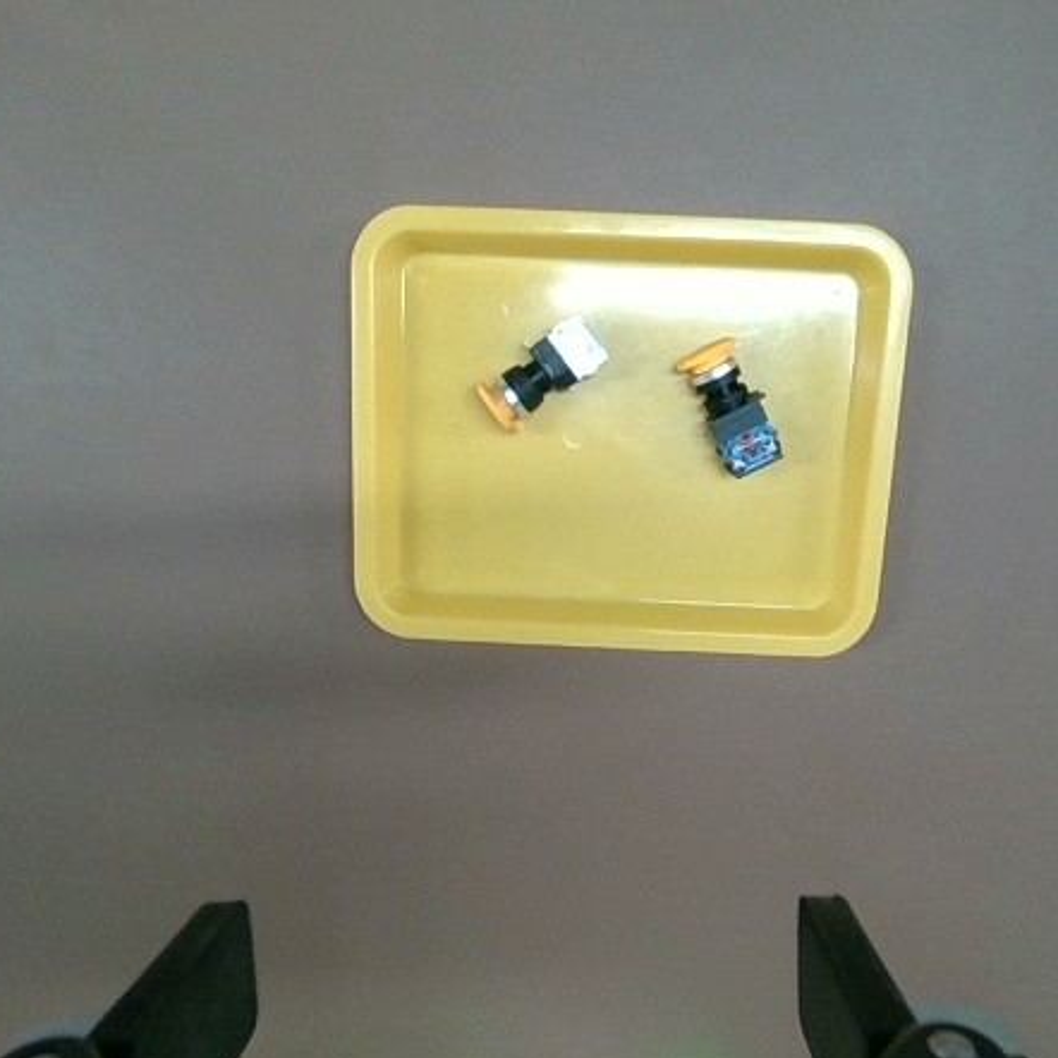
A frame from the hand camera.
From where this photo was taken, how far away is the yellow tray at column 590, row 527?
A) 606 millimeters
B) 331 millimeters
A

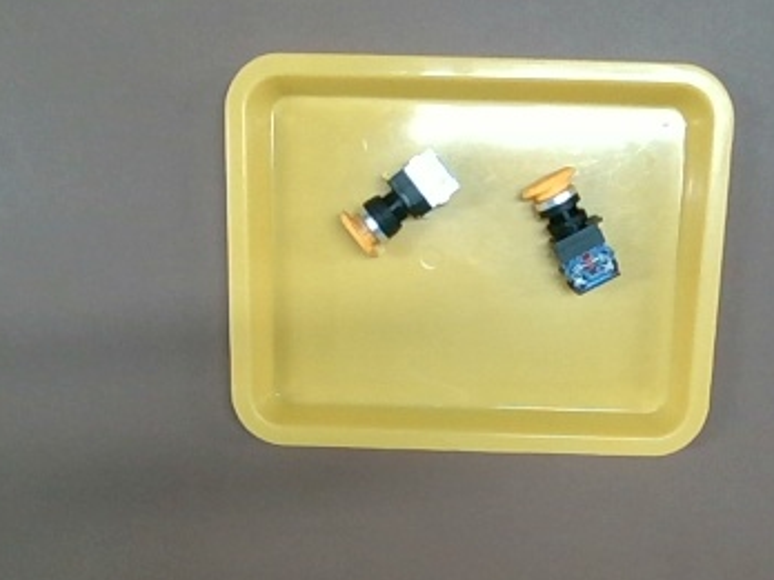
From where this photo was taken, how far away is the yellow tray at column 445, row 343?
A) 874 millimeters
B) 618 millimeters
B

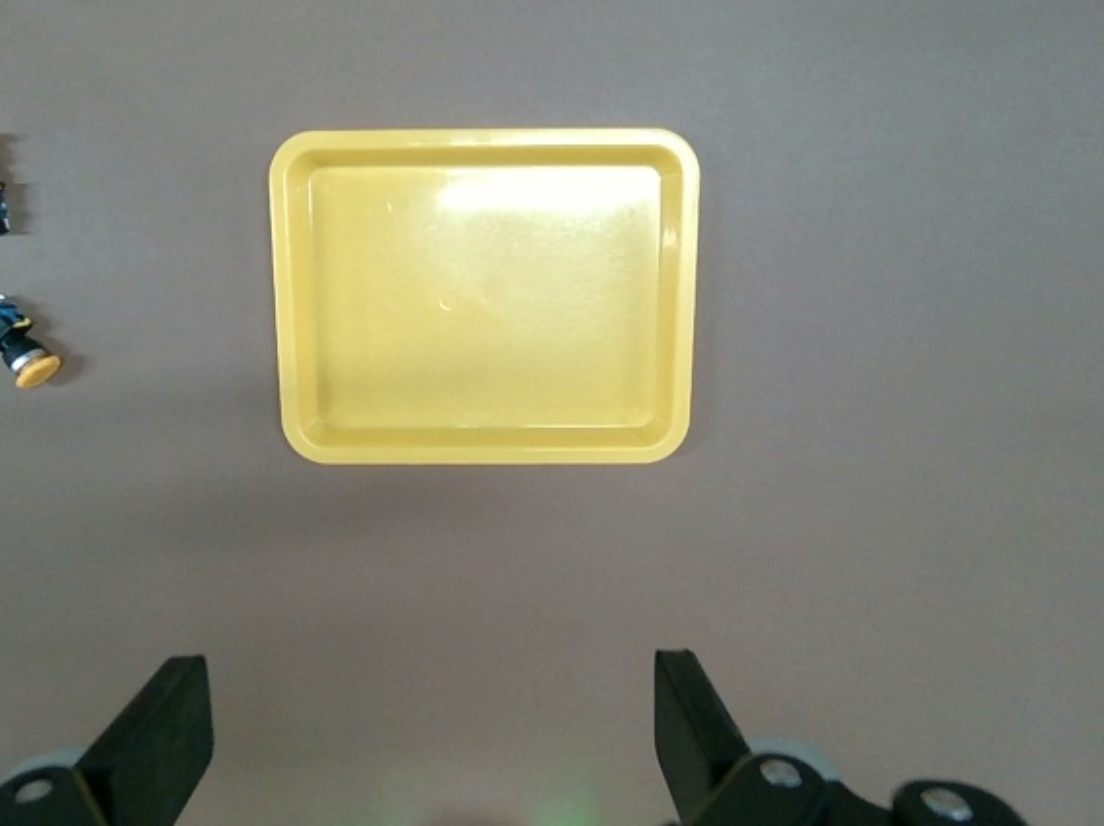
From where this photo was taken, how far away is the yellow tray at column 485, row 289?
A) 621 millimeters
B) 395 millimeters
A

